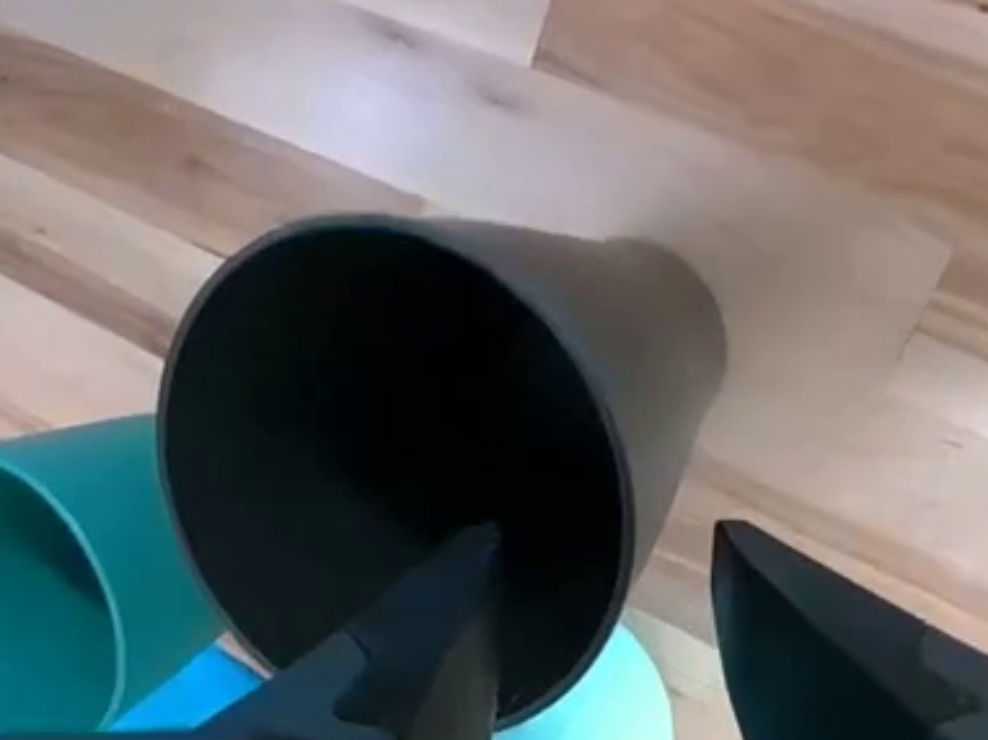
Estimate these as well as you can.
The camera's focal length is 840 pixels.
(1) Starting at the black cup @ (446, 373) in the picture, which horizontal direction leads toward the teal cup @ (53, 606), right or left?
Solution: left
(2) A person stands in front of the camera, facing it. Which of their hands, right or left, is farther from the teal cup @ (53, 606)?
Solution: left
